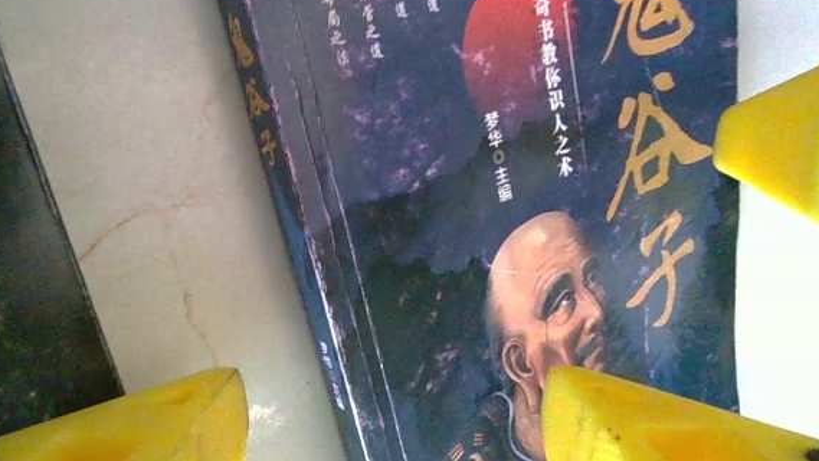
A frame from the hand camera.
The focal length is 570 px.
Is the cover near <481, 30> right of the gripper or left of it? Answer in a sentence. In the photo, the cover near <481, 30> is found to the right of the gripper.
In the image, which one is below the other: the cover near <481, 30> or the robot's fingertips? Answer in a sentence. The robot's fingertips appear below the cover near <481, 30> in the image.
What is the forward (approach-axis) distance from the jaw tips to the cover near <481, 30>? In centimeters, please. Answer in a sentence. Ignoring sideways offset, the cover near <481, 30> is ahead of the fingertips along the gripper's axis by 5.7 centimeters.
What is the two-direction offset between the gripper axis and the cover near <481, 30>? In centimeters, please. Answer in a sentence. In gripper coordinates, pointing the fingers straight at the cover near <481, 30> calls for a shift of 1.9 centimeters right and 4.9 centimeters up.
